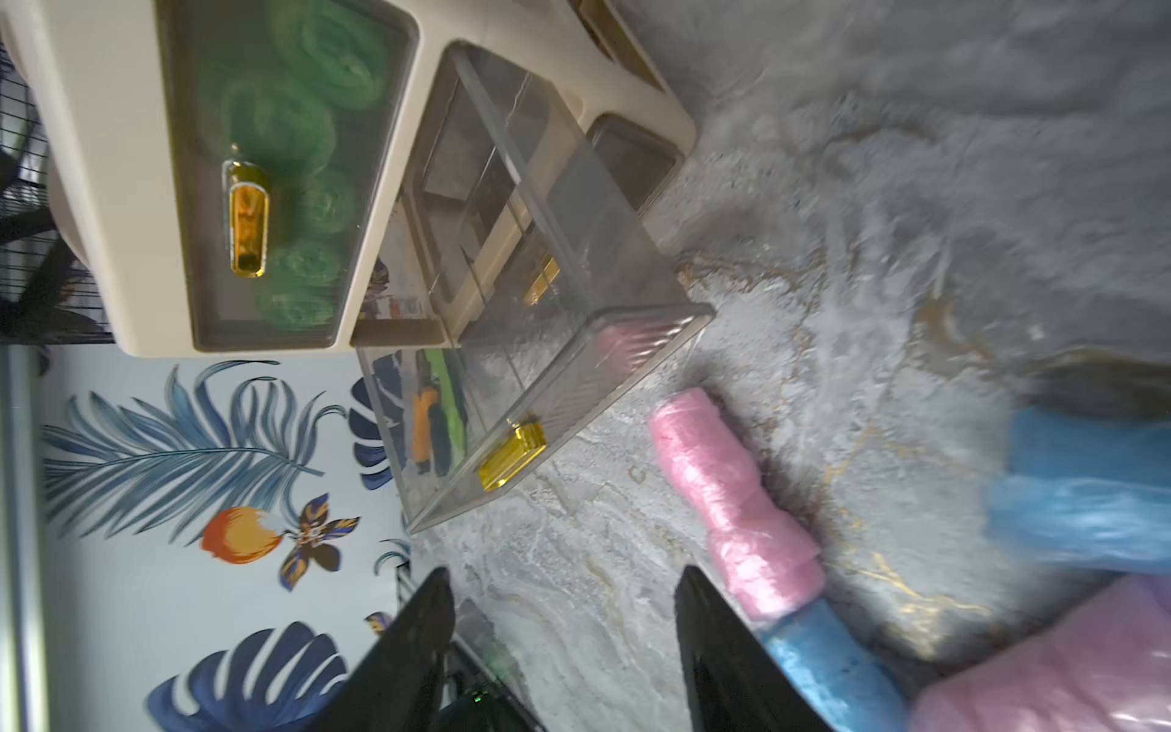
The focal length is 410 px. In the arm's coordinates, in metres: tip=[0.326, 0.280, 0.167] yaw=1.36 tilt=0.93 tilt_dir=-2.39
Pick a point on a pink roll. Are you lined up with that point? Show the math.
Pink roll: pixel (729, 495)
Spot straight below the gripper: (804, 475)
Error right in the image ≈ -0.024 m
Error up in the image ≈ -0.009 m
Image right, in the arm's axes = (cos(yaw), sin(yaw)) = (cos(1.36), sin(1.36)) = (0.209, 0.978)
Image up, in the arm's axes = (-sin(yaw), cos(yaw)) = (-0.978, 0.209)
Move = error right × image right + error up × image up = -0.024 × (0.209, 0.978) + (-0.009) × (-0.978, 0.209) = (0.004, -0.025) m
New position = tip + move = (0.326, 0.280) + (0.004, -0.025) = (0.330, 0.255) m
Length of the move = √(0.004² + (-0.025)²) = 0.025 m
Lined up (within 0.02 m)? 0.025 ≥ 0.02, so no
